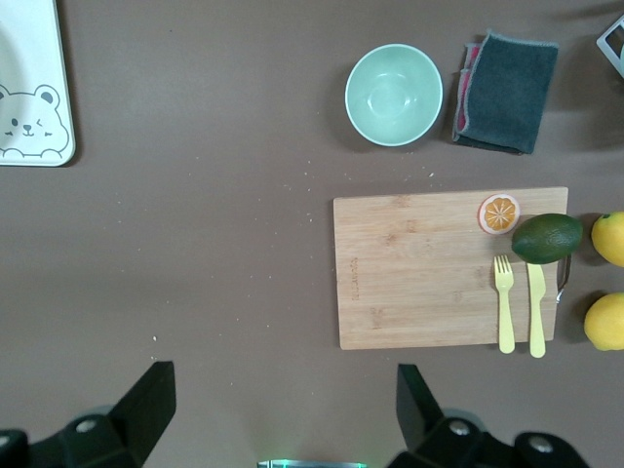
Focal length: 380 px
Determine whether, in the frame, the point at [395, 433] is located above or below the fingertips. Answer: Below.
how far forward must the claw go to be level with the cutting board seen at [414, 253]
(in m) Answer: 0.385 metres.
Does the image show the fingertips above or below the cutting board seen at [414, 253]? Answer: Below.
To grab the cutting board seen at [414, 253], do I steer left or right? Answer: Right.
